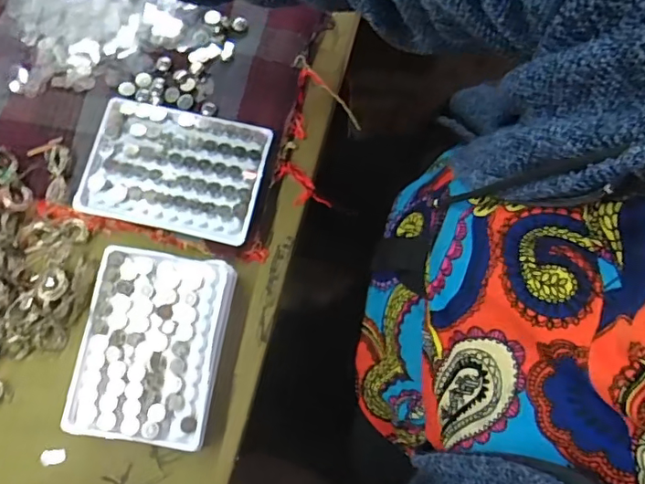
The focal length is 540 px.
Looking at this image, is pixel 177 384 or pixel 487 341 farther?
pixel 177 384

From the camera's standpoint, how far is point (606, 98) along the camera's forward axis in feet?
0.766

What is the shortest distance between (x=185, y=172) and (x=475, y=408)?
0.856ft

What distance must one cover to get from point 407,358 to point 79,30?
1.255ft

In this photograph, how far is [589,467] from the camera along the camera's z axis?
0.869 ft

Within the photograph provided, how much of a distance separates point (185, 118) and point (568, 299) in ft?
0.980

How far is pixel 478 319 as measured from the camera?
0.333 m

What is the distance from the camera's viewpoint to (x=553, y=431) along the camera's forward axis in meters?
0.285

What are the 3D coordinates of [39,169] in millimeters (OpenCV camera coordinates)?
(-214, -55, 409)

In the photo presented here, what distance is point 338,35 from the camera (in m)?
0.455

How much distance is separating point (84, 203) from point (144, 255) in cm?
6.2

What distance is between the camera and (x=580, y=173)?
23.8 cm

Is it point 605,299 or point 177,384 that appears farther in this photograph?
point 177,384

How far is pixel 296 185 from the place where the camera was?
424mm

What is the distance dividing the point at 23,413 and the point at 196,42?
309 mm

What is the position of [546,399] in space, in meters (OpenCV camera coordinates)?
(0.121, 0.085, 0.291)

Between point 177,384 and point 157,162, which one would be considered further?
point 157,162

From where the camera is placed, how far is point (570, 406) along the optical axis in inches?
10.98

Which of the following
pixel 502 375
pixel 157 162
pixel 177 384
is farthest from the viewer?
pixel 157 162

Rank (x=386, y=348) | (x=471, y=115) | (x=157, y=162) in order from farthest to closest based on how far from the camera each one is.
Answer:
1. (x=471, y=115)
2. (x=386, y=348)
3. (x=157, y=162)

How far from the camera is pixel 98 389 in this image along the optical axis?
366mm

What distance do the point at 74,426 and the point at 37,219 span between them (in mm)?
159

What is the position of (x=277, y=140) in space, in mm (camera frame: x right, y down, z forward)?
(-35, -80, 421)
